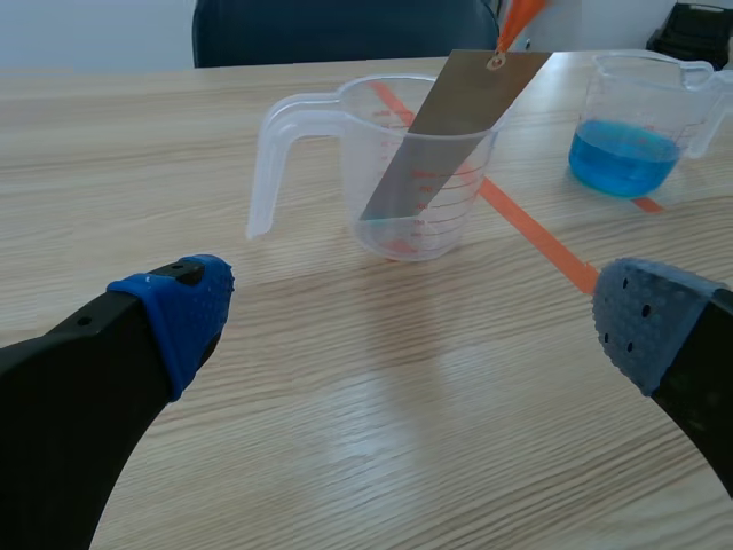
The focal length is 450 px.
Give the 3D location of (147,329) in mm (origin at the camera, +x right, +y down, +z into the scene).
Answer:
(-42, 9, 85)

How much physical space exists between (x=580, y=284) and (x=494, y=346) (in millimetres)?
81

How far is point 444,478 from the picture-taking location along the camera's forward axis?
0.582 ft

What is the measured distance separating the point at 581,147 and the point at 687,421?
32.1cm

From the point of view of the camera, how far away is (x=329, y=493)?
170mm

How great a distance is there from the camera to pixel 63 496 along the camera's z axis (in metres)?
0.065

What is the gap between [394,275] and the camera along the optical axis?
0.267 m

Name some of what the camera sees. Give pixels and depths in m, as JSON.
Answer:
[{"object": "metal plate", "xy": [447, 133], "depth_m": 0.209}, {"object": "orange strip", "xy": [517, 22], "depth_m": 0.154}]

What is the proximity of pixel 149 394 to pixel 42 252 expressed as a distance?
232 mm

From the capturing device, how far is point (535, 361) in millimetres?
225

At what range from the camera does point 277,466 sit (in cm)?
17.6

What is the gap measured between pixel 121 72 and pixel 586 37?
2.294 meters

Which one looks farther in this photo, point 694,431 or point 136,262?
point 136,262

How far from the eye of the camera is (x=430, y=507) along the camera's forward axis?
0.553 feet

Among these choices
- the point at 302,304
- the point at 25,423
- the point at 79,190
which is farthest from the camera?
the point at 79,190

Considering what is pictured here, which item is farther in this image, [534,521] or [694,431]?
[534,521]

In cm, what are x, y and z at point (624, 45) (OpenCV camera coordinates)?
(122.2, -114.5, 214.2)

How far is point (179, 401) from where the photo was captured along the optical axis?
194mm
